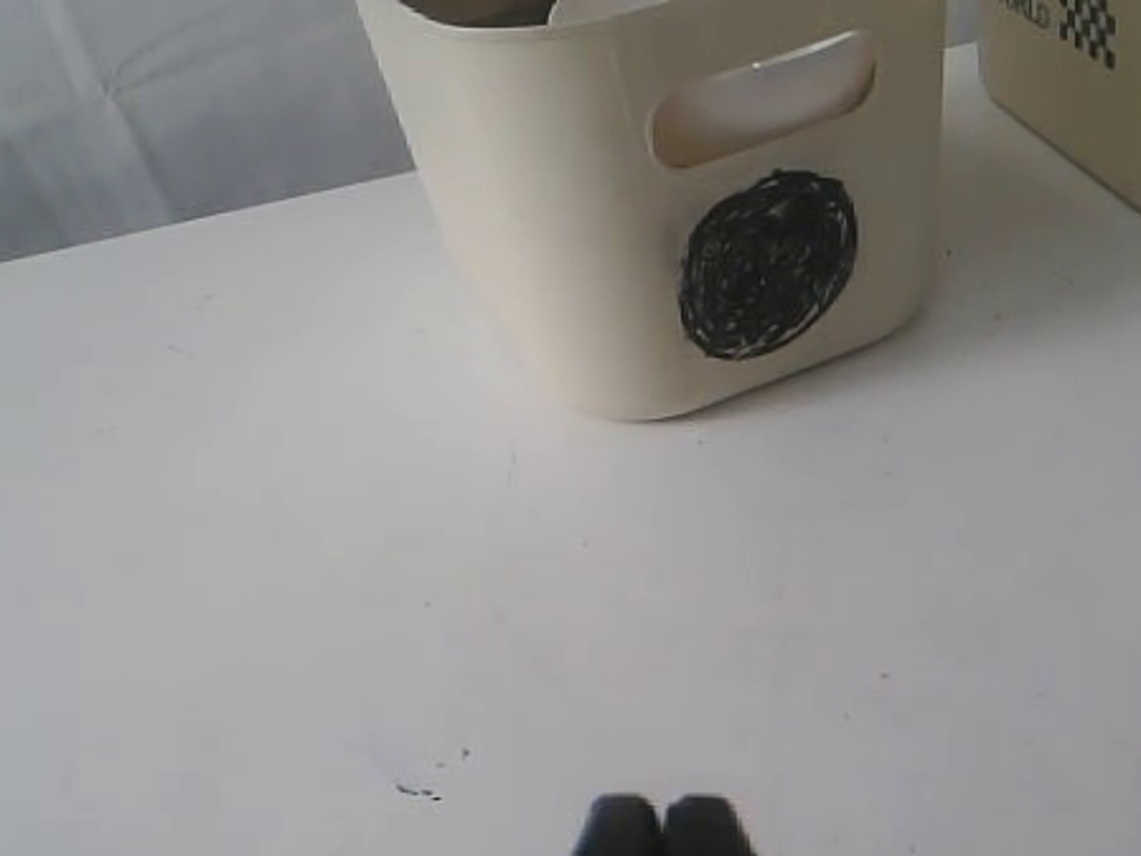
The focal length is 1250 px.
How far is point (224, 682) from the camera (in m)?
0.378
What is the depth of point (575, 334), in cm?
43.0
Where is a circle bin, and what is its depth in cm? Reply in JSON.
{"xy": [689, 217], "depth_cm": 39.8}
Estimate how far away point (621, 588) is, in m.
0.382
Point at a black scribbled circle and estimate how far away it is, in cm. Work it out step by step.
Location: (768, 260)
Edge pixels: (681, 311), (856, 218)
Apparent size = sqrt((856 - 681)^2 + (311 - 218)^2) = 198 px
Physical size ≈ 6.8 cm
Depth = focal length * physical size / apparent size = 1250 * 6.8 / 198 = 42.9 cm
